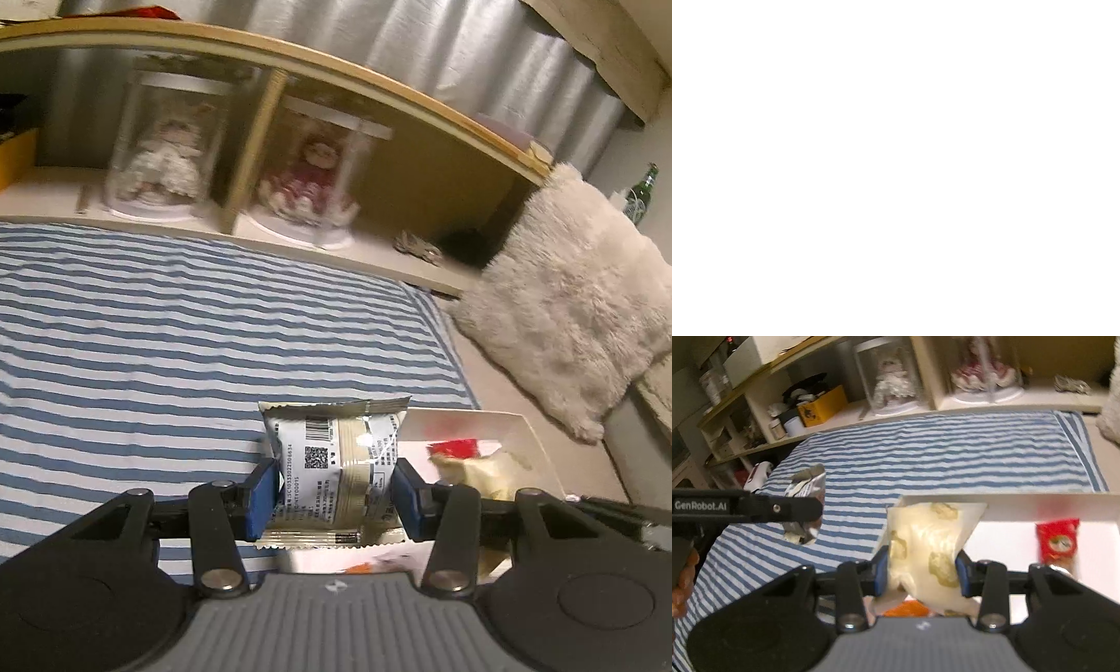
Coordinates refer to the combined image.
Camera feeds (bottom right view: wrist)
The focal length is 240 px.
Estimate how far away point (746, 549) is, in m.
0.384
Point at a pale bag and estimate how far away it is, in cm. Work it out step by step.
Pixel: (926, 545)
Endpoints: (929, 607), (938, 502)
Size in pixels = √((938 − 929)² + (607 − 502)²) = 105 px
True size ≈ 5.9 cm
Depth = focal length × true size ÷ size in pixels = 240 × 5.9 ÷ 105 = 13.5 cm
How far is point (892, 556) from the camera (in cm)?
12.8
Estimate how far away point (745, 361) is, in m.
0.530
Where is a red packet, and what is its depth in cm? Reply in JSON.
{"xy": [1057, 542], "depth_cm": 23.8}
